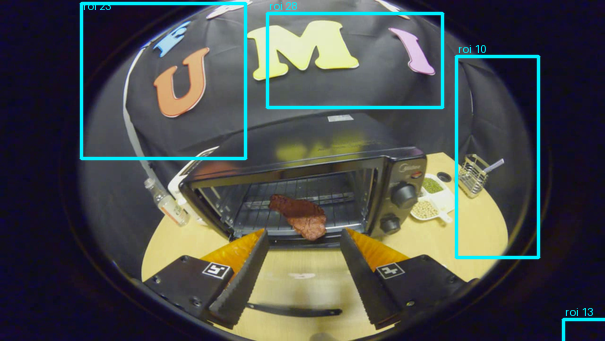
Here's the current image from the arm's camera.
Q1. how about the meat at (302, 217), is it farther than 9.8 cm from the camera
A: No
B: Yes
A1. B

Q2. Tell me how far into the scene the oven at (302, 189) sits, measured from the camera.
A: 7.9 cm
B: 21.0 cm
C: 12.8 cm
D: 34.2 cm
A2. D

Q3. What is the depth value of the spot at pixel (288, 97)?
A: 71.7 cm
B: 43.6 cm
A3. B

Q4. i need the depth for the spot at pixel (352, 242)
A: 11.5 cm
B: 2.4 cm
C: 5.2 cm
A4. A

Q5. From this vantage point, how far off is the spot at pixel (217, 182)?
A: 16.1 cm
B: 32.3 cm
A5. A

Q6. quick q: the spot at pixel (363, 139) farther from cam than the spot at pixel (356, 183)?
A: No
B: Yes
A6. A

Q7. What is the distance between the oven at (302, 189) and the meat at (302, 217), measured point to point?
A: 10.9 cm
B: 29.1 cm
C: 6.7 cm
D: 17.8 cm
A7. A

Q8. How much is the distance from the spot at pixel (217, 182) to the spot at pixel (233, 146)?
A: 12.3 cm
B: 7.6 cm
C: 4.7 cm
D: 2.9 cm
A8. A

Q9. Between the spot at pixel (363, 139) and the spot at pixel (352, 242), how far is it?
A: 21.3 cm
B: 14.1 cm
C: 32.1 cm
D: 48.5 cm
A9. B

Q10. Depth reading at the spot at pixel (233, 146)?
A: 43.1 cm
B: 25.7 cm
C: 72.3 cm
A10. B

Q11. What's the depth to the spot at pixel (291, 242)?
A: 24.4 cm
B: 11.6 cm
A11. A

